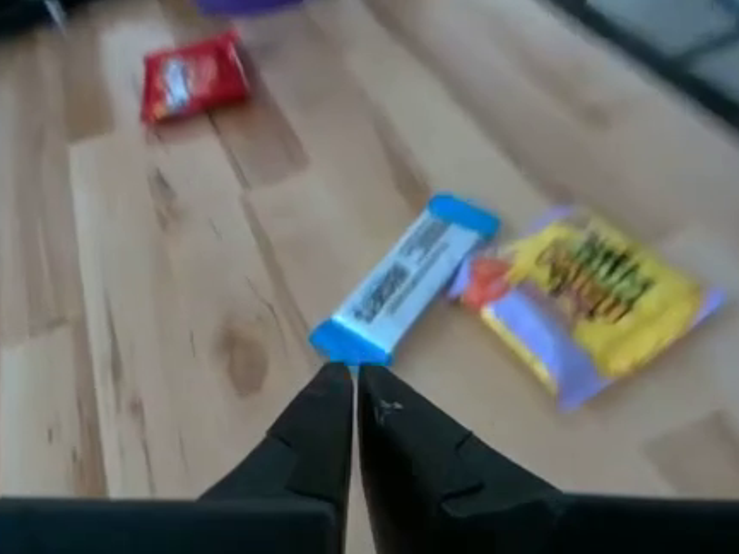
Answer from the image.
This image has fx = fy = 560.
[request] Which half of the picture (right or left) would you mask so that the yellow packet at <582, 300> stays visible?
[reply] Left.
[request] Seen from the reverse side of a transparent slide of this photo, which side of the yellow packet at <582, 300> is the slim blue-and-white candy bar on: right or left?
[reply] Right.
